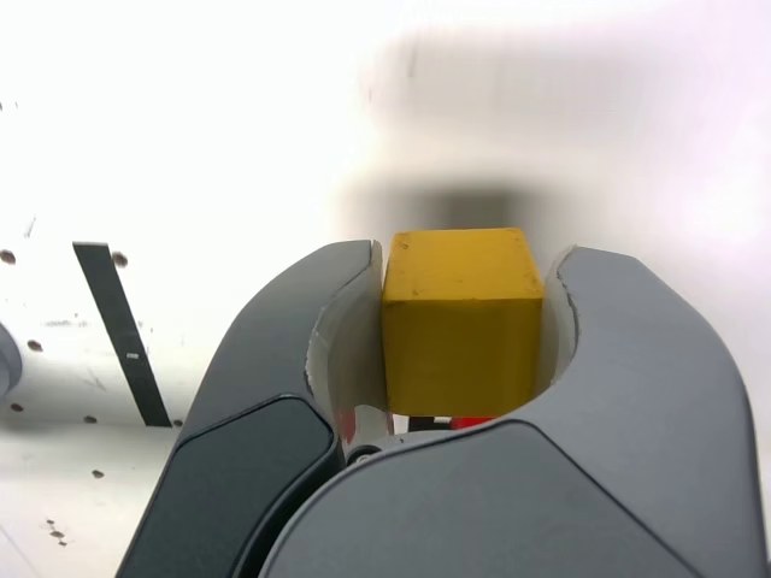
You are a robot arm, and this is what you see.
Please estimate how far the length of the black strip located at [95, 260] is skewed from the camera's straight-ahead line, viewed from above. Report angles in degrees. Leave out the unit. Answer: 2
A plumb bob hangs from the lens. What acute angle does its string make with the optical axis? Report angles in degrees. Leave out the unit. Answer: 34
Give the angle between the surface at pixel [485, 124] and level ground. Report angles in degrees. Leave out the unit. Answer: 0
